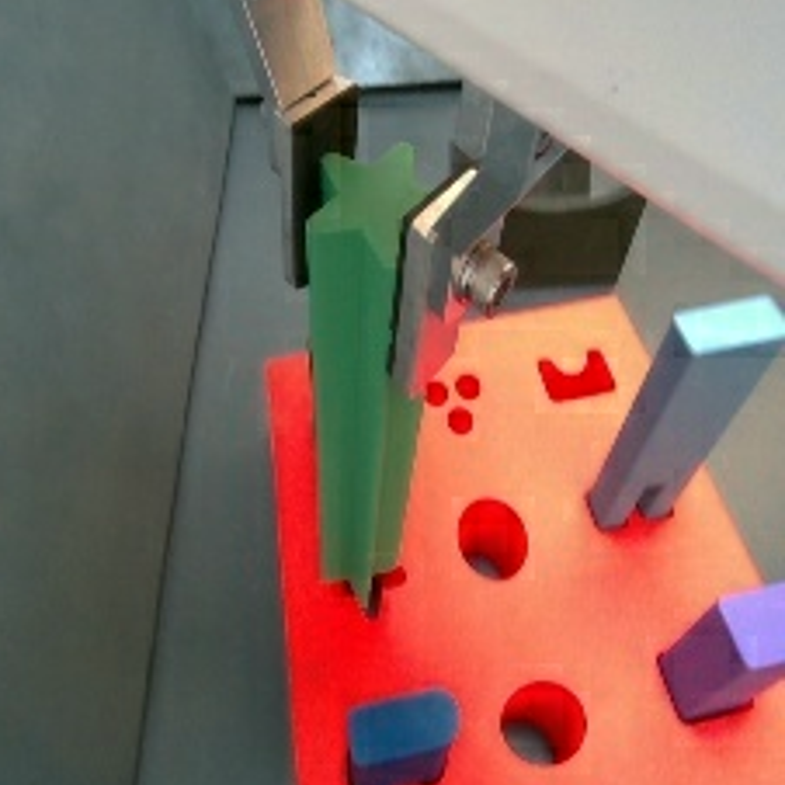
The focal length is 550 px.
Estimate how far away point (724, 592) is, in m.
0.257
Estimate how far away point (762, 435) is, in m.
0.354
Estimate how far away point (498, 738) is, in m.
0.234
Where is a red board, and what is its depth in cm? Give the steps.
Location: (588, 613)
Opposite edges: (287, 604), (755, 572)
Size in the image = sqrt((755 - 287)^2 + (604 - 572)^2) = 469 px
Physical size ≈ 22.7 cm
Distance from the camera = focal length * physical size / size in the image = 550 * 22.7 / 469 = 26.6 cm
